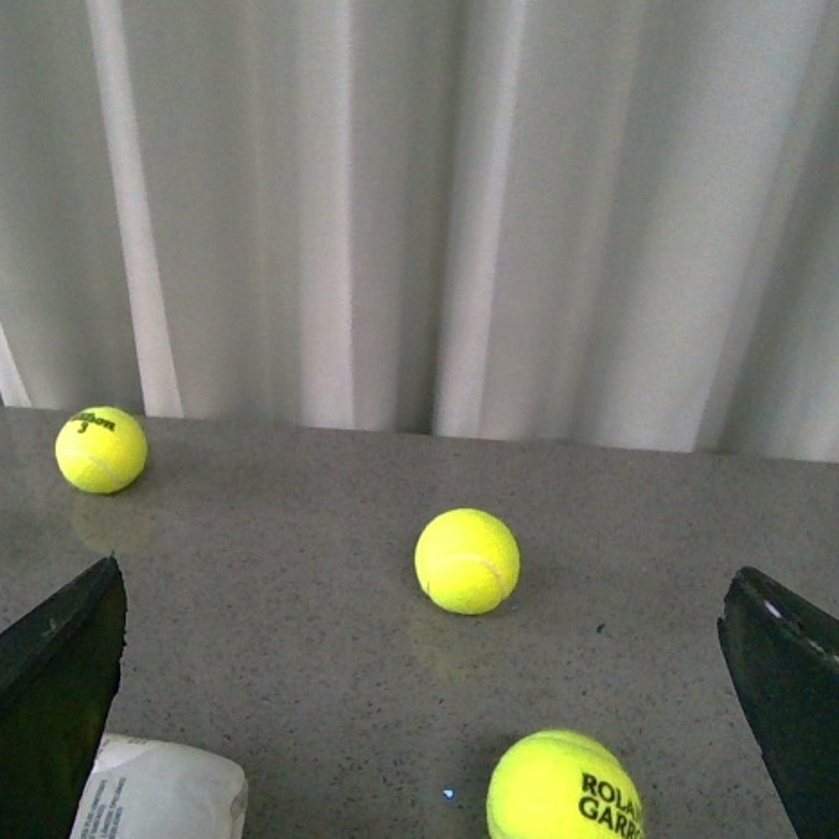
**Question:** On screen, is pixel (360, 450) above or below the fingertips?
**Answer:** In the picture, pixel (360, 450) is above the fingertips.

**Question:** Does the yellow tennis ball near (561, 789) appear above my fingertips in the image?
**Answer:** Nope.

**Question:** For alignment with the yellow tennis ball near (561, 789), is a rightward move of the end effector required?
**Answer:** yep

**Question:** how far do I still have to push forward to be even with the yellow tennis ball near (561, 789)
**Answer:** 10.5 centimetres in the pointing direction.

